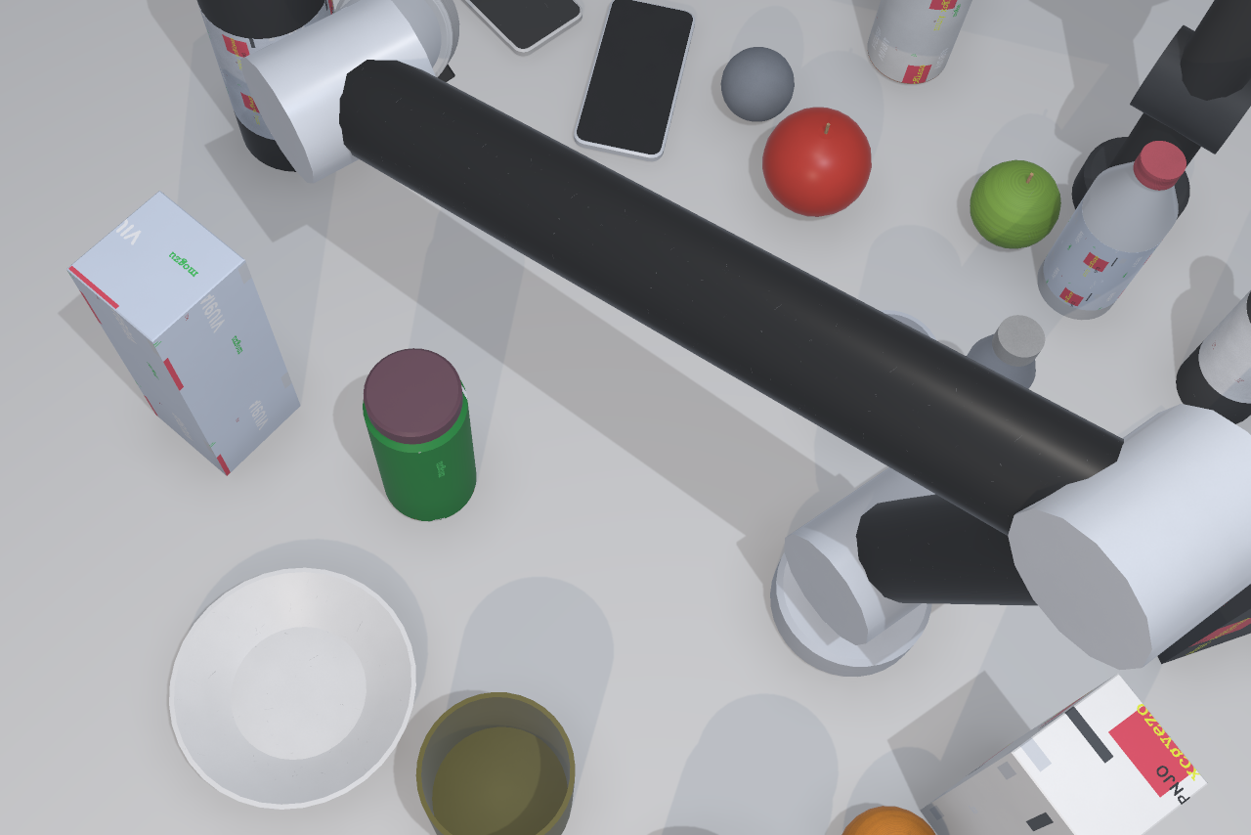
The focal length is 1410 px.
* **the surface at (477, 102) depth from viewpoint (mm):** 760
* **farther of the jar at (420, 433) and the phone at (634, 80):** phone
* **range the ball at (757, 84) to the jar at (420, 433) (mm):** 415
* **depth of the ball at (757, 84) (mm):** 1068
* **Distance (the bottle at (1112, 233), the phone at (634, 80)) (mm):** 387
* **the bottle at (1112, 233) range from camera (mm):** 956
* **farther item, the surface at (173, 571) vs the surface at (656, 63):** surface at (656, 63)
